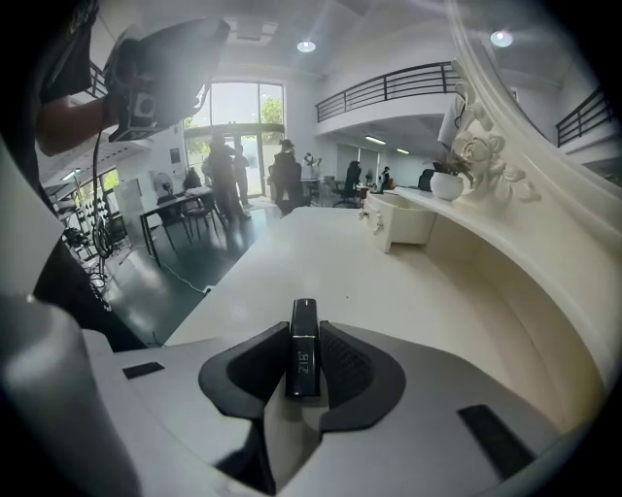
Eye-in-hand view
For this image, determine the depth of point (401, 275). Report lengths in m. 0.172 m
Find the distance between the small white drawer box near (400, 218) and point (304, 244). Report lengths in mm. 163 mm
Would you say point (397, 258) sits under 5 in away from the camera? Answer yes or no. no
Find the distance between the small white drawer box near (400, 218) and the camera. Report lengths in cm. 19.7 cm
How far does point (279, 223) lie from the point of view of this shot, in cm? 37.3 cm
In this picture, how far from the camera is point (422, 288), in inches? 5.8 in
